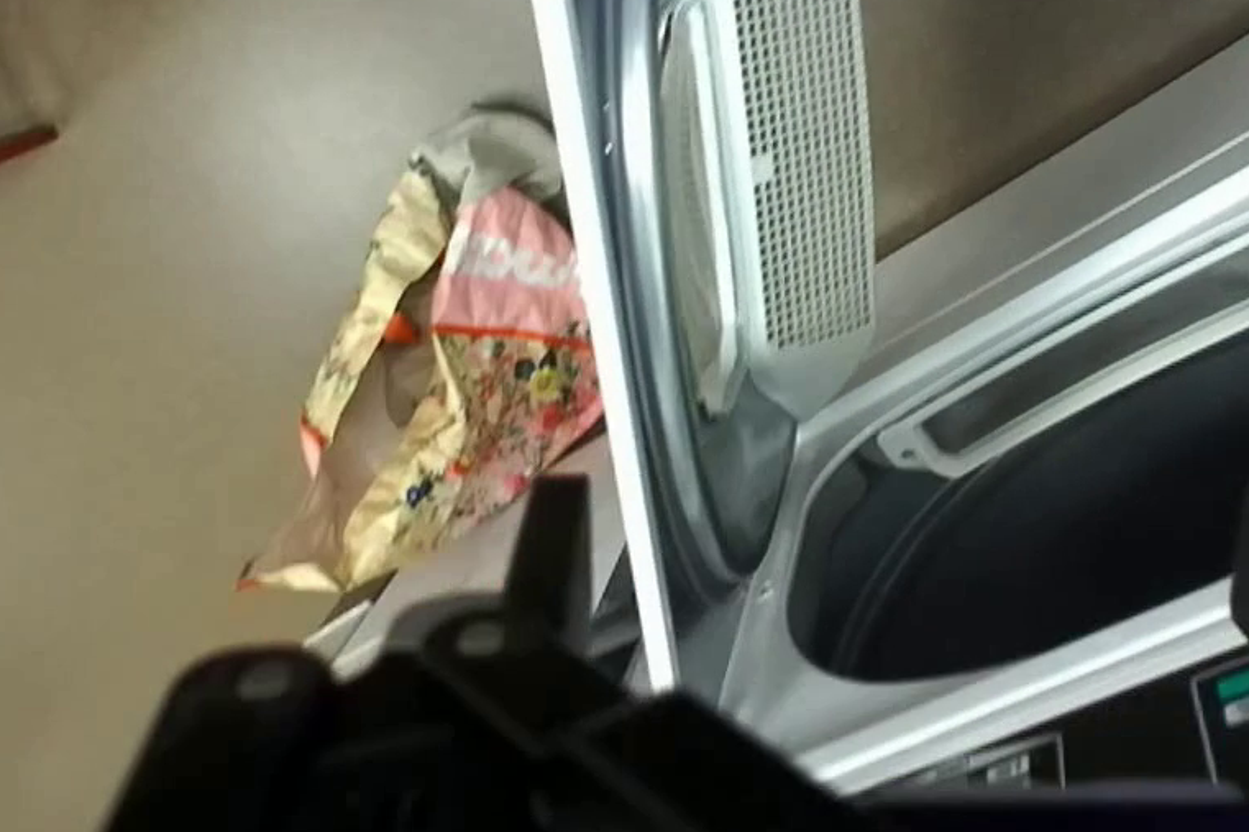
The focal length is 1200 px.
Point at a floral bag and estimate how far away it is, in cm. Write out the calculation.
Pixel: (511, 404)
Opposite edges: (381, 581), (536, 203)
Apparent span = √((536 - 381)² + (581 - 203)²) = 409 px
Actual span ≈ 48.5 cm
Distance = focal length × actual span / apparent span = 1200 × 48.5 / 409 = 142.3 cm
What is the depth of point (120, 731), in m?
2.163
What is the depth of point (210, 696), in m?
0.105
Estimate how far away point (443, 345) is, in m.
1.405
